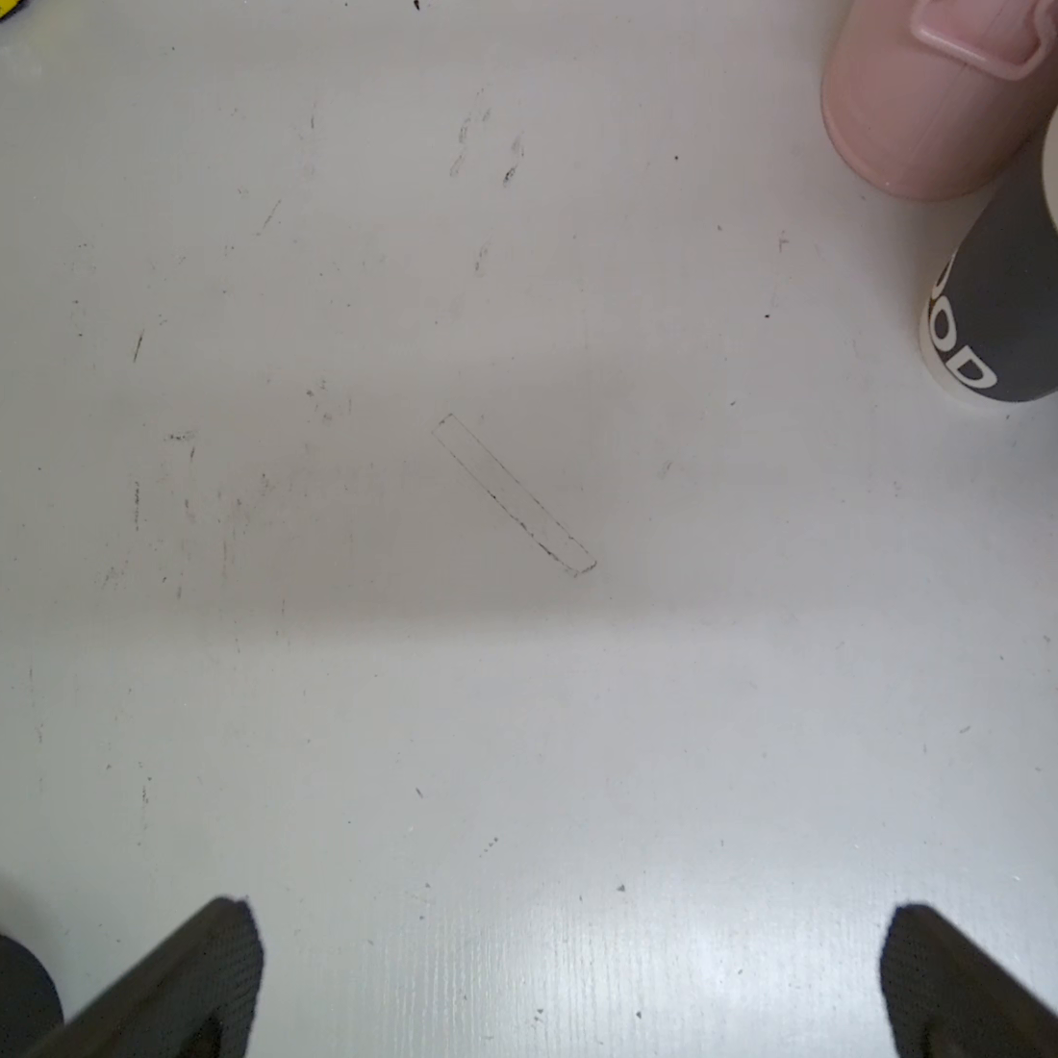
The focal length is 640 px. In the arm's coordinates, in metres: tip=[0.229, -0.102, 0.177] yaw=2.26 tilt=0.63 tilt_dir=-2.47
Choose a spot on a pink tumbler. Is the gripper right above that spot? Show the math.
Pink tumbler: at (948, 78)
Going straight down, the gripper lands at: (565, 780)
Offset right in the image ≈ 0.137 m
Offset up in the image ≈ 0.238 m
Image right, in the arm's axes = (cos(yaw), sin(yaw)) = (cos(2.26), sin(2.26)) = (-0.636, 0.772)
Image up, in the arm's axes = (-sin(yaw), cos(yaw)) = (-0.772, -0.636)
Move = offset right × image right + offset up × image up = 0.137 × (-0.636, 0.772) + 0.238 × (-0.772, -0.636) = (-0.271, -0.046) m
New position = tip + move = (0.229, -0.102) + (-0.271, -0.046) = (-0.042, -0.148) m
Length of the move = √((-0.271)² + (-0.046)²) = 0.275 m
Lined up (within 0.02 m)? 0.275 ≥ 0.02, so no
